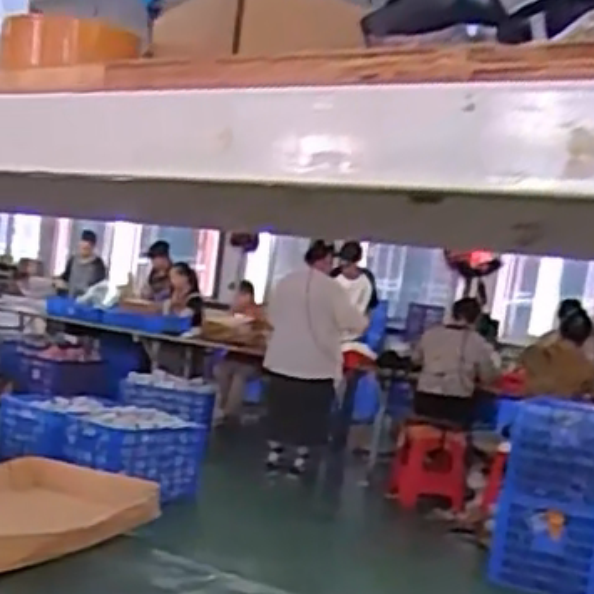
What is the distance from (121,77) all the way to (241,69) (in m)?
0.069

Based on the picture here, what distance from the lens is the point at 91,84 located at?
48.5cm

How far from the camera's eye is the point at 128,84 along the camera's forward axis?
474 millimetres

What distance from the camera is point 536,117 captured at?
375mm

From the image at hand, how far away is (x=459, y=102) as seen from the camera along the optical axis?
0.393 m

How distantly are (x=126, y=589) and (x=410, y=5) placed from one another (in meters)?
1.018

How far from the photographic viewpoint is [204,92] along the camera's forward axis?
45.4 centimetres

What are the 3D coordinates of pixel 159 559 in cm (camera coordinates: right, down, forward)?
(-20.2, 38.9, 138.4)

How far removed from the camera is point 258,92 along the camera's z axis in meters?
0.440

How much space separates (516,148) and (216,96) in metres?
0.143

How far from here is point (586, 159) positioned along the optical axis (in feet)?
1.201

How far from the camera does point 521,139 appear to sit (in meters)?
0.380

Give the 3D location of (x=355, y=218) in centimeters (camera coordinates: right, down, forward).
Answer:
(4.7, -6.4, 83.2)

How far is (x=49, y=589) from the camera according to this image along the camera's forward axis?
125.4 centimetres

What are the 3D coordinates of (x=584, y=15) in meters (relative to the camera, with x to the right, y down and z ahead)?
(0.107, -0.105, 0.399)
